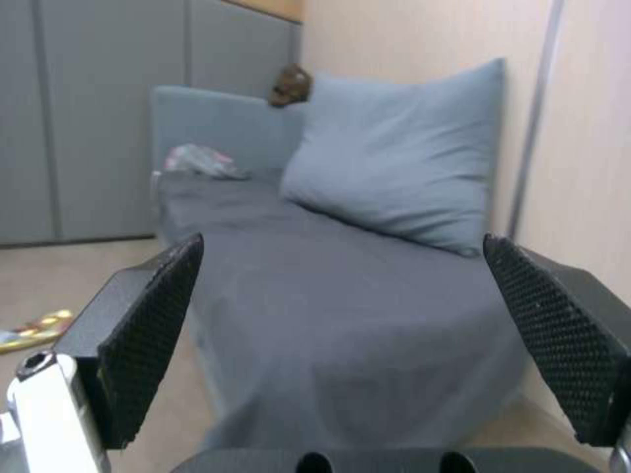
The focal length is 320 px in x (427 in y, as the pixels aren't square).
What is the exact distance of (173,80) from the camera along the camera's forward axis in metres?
1.50

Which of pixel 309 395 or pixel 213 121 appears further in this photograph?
pixel 213 121

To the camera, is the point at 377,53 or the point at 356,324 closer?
the point at 356,324

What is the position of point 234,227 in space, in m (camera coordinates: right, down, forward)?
(-0.191, -0.017, 0.763)

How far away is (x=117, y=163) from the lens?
4.776ft

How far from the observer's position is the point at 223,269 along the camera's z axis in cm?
55.3

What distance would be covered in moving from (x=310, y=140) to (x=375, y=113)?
234 millimetres

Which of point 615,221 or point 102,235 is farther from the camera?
point 102,235

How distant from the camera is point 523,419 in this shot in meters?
0.82

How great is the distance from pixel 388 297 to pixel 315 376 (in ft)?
0.70

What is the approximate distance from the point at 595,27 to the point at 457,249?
47.2 centimetres

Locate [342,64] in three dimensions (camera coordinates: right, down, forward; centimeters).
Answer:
(11.9, -57.7, 144.2)

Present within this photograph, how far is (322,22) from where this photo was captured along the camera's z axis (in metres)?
1.54

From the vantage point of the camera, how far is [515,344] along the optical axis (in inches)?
26.30

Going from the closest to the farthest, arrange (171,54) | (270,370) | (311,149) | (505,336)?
(270,370) < (505,336) < (311,149) < (171,54)

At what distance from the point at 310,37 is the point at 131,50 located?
2.694ft

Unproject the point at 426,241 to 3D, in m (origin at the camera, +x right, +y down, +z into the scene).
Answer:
(0.291, 0.009, 0.845)

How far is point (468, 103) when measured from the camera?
88.9 cm

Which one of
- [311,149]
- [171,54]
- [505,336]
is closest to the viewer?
[505,336]

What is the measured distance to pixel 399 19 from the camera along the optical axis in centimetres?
116.8

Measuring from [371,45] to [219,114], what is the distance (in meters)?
0.72

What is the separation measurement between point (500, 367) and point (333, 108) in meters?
0.76

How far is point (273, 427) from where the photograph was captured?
0.36 m
